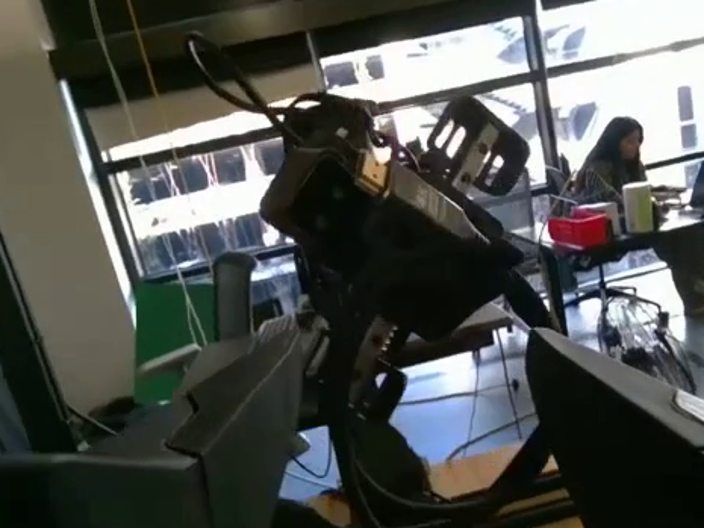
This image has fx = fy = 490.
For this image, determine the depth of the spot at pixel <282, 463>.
The camera is separated from the spot at pixel <282, 463> by 0.09 m.
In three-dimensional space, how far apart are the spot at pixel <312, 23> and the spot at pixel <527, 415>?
A straight line from the spot at pixel <312, 23> to the spot at pixel <527, 415> would be 2.94 m long.
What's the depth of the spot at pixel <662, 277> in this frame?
The distance between the lens and the spot at pixel <662, 277> is 3.58 m.
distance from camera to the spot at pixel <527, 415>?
From the lens, the spot at pixel <527, 415> is about 2.41 m away.
